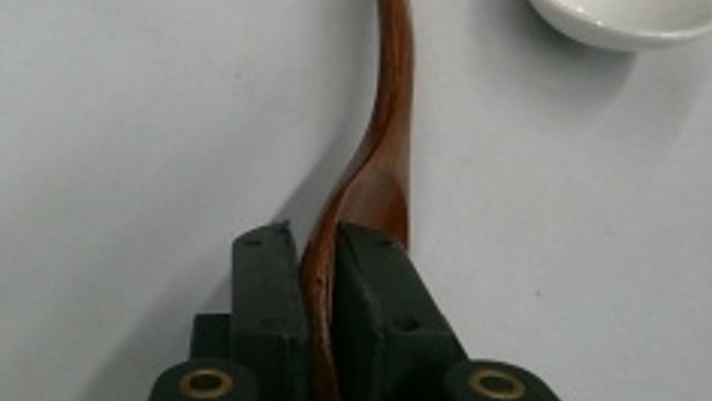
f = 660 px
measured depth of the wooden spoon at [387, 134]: 138 mm
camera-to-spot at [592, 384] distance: 136 mm
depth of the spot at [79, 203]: 131 mm
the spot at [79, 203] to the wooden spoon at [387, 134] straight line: 66 mm
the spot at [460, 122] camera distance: 160 mm
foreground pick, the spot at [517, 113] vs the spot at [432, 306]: The spot at [432, 306]
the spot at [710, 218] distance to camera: 161 mm
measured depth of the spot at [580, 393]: 134 mm
